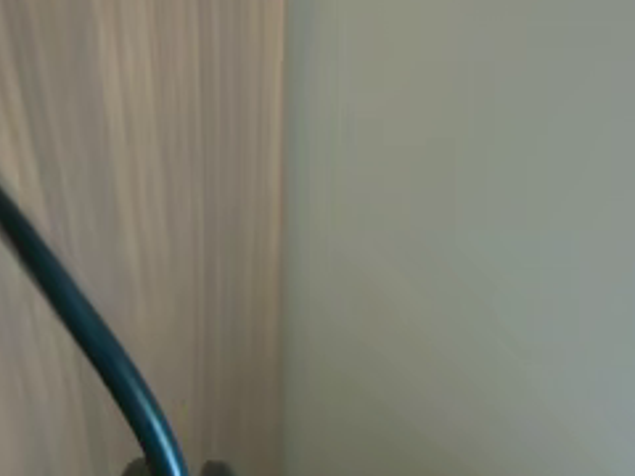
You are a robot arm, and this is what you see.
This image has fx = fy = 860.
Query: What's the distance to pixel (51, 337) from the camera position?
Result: 46.7 cm
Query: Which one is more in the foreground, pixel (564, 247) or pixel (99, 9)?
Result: pixel (99, 9)
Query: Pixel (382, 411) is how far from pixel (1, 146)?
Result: 48.6 cm
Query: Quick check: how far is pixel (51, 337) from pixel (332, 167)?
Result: 25.7 cm
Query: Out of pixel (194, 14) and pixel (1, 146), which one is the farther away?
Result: pixel (194, 14)
